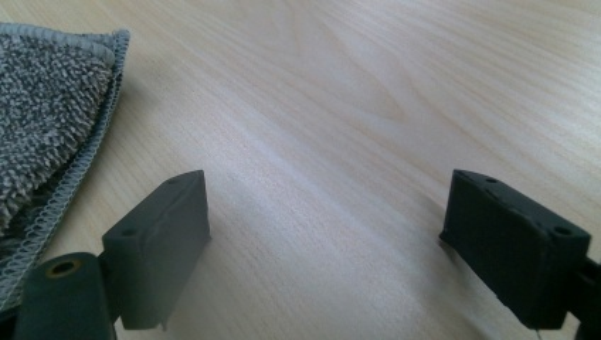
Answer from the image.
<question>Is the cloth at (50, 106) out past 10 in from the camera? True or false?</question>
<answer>false</answer>
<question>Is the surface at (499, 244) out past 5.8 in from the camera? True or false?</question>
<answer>false</answer>
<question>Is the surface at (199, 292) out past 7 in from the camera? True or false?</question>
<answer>false</answer>
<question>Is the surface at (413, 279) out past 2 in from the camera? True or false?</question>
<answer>true</answer>
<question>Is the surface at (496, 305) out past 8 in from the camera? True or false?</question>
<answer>false</answer>
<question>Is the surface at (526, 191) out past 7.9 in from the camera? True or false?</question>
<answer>false</answer>
